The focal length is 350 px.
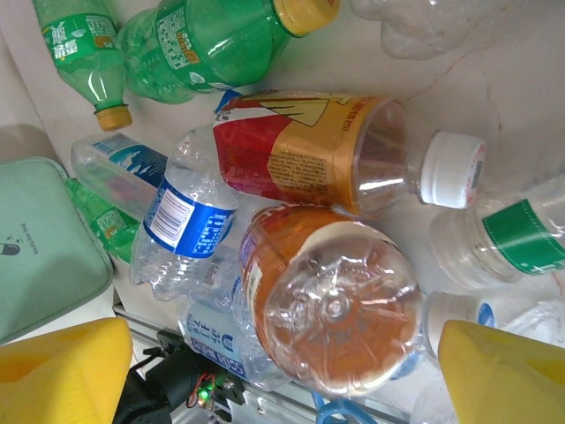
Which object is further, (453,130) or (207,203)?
(207,203)

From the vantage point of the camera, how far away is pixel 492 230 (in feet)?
0.43

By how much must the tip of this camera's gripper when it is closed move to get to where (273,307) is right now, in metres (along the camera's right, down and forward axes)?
(-0.004, 0.000, 0.026)

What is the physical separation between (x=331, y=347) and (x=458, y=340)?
43 mm

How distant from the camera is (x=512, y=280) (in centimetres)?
14.0

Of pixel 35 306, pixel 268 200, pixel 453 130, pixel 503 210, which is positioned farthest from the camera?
pixel 35 306

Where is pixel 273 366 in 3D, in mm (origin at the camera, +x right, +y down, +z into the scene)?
(-6, 122, 274)

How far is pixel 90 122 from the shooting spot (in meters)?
0.45

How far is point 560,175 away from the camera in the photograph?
4.20 inches

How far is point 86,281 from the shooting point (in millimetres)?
565

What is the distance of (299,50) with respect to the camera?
0.669 ft

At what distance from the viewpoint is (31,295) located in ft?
1.70

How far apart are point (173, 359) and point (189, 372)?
0.03m

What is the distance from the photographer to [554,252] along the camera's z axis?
0.386 feet

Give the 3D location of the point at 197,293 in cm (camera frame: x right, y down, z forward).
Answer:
(-7.0, 6.9, 29.2)

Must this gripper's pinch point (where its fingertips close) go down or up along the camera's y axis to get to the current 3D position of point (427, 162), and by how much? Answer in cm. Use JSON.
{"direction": "up", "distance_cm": 5.3}

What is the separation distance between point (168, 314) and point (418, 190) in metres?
0.46

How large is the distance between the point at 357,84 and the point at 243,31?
66mm

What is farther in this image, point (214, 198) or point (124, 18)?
point (124, 18)

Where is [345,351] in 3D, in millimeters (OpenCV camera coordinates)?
(22, 46, 115)

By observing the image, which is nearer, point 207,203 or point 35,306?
point 207,203

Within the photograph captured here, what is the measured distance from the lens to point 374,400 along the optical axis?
0.27 m

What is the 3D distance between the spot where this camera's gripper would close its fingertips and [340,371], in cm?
3.3

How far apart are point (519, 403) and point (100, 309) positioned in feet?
2.54

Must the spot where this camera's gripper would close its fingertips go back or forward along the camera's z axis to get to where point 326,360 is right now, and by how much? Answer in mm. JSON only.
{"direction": "forward", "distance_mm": 21}

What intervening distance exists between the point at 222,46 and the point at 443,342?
6.33 inches

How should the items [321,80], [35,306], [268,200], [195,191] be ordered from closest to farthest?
[321,80]
[195,191]
[268,200]
[35,306]
